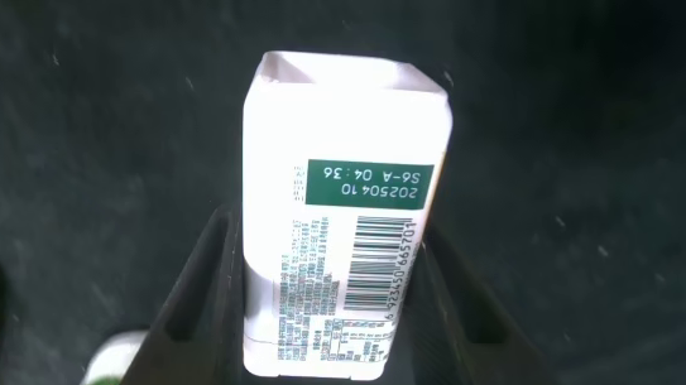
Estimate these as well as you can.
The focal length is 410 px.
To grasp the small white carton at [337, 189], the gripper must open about 1.7 inches.
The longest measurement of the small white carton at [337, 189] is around 3.6 inches.
